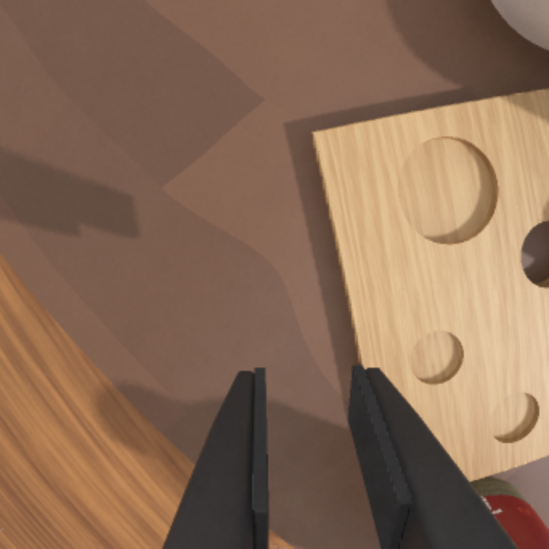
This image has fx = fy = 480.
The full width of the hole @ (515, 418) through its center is 23 millimeters.
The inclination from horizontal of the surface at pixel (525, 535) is 90°.
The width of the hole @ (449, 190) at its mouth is 39 millimeters.
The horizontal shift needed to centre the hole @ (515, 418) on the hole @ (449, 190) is 97 millimeters.
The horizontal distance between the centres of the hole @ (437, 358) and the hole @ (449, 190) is 62 millimeters.
